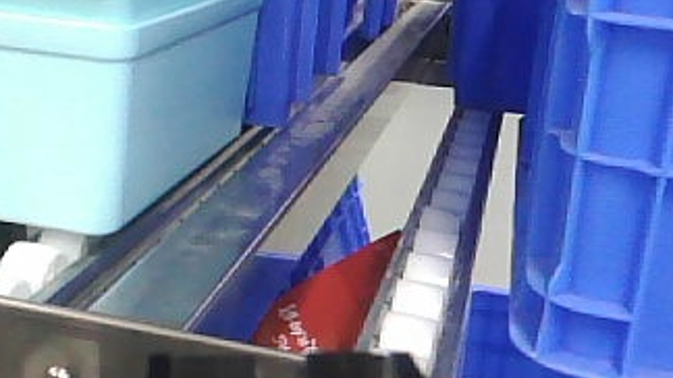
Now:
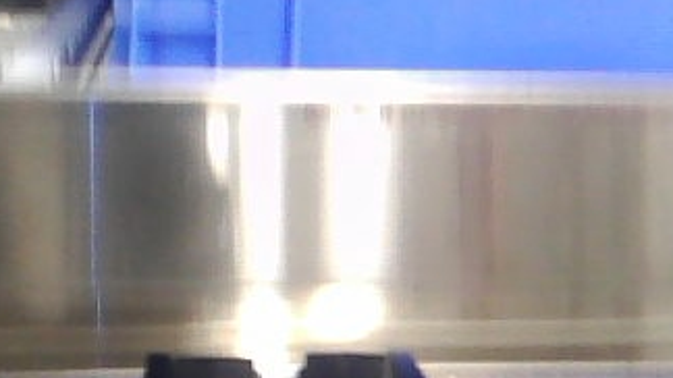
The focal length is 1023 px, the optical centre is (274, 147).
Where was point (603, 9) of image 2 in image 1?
out of view
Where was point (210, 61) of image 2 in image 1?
[619, 354]
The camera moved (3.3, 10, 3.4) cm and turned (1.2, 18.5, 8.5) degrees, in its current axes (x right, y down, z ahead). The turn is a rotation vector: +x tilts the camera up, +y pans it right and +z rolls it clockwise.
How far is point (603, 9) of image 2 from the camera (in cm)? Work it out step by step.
In image 1: out of view, so can't triangulate
Estimated depth ≈ 37.5 cm
